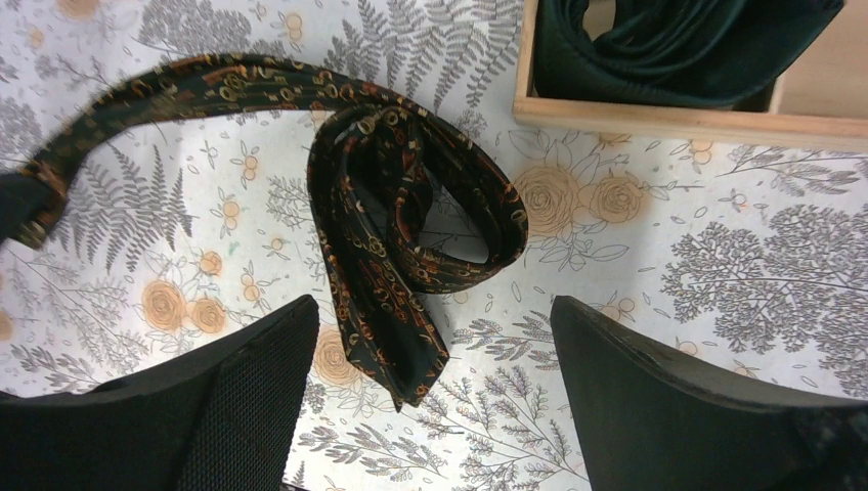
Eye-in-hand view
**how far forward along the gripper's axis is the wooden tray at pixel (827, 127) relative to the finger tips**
The wooden tray at pixel (827, 127) is 3.0 in ahead.

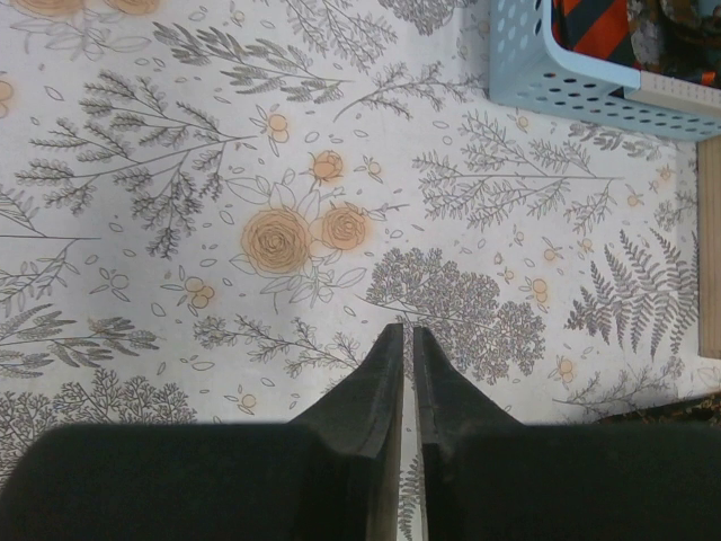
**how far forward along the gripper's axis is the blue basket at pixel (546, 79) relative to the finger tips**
The blue basket at pixel (546, 79) is 7.8 in ahead.

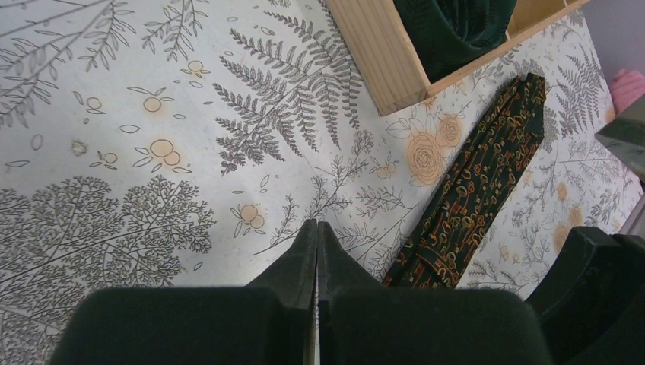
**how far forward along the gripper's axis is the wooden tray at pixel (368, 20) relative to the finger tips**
The wooden tray at pixel (368, 20) is 5.6 in ahead.

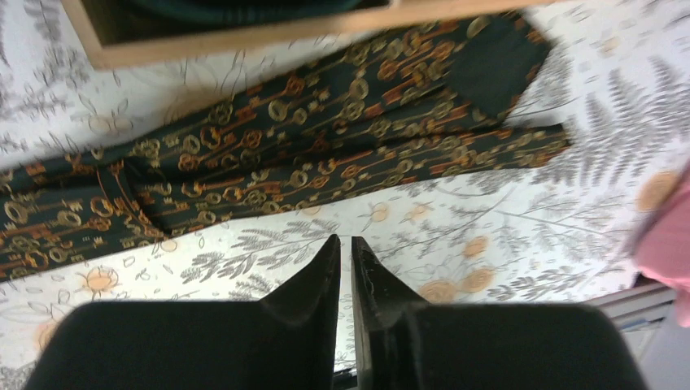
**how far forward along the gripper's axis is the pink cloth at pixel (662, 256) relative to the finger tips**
The pink cloth at pixel (662, 256) is 2.9 in ahead.

